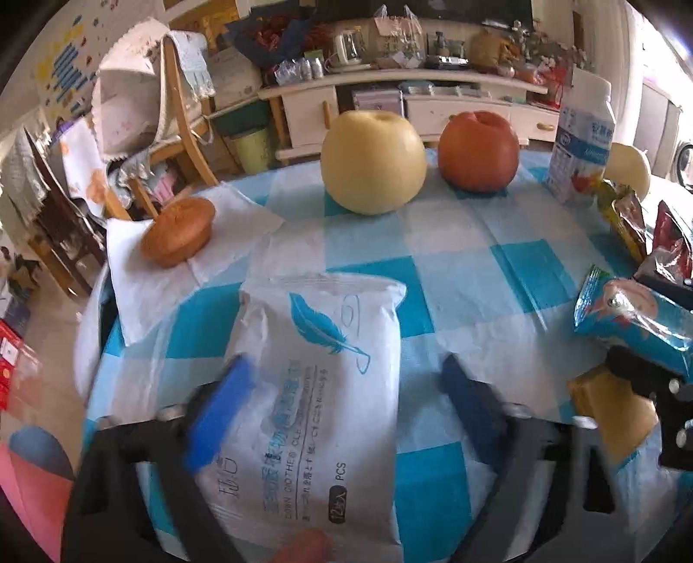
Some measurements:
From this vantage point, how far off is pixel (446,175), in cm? 20.5 cm.
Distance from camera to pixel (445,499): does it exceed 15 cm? No.
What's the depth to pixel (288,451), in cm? 8.8 cm.
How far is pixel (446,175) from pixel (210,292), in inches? 8.3 in.
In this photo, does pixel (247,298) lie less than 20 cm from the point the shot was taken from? Yes.
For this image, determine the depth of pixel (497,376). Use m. 0.110 m.
